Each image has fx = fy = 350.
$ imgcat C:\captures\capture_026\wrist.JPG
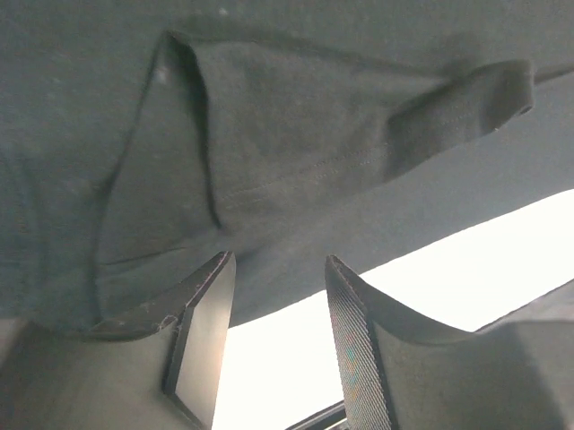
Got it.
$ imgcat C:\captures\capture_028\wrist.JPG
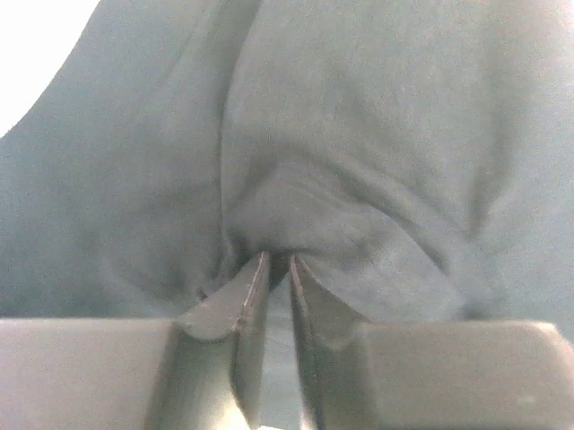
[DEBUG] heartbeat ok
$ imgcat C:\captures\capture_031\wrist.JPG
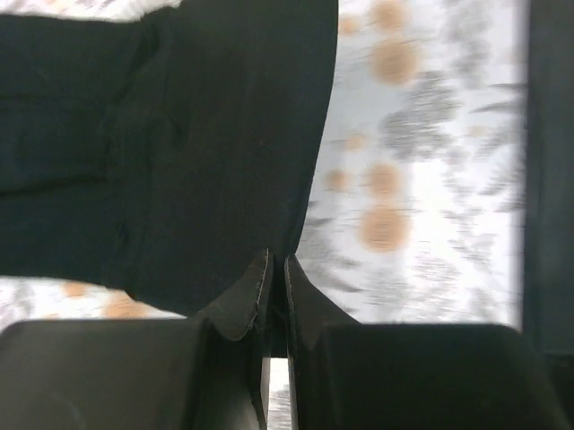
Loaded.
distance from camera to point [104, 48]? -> 31.1 cm.
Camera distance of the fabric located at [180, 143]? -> 30.0 cm.
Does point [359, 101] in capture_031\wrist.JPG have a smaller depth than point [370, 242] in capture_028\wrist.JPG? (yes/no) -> No.
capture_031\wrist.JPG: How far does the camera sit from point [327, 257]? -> 30.3 cm.
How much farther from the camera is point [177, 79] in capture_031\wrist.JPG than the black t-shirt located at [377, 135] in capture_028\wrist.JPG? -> 19.1 cm.
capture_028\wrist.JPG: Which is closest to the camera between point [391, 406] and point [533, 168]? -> Point [391, 406].
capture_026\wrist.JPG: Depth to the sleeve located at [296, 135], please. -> 17.1 cm.
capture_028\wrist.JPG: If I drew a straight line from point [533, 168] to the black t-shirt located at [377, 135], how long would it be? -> 5.7 cm.
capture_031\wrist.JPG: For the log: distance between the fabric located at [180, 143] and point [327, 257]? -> 16.0 cm.
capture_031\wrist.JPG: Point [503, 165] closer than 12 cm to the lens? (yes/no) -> No.
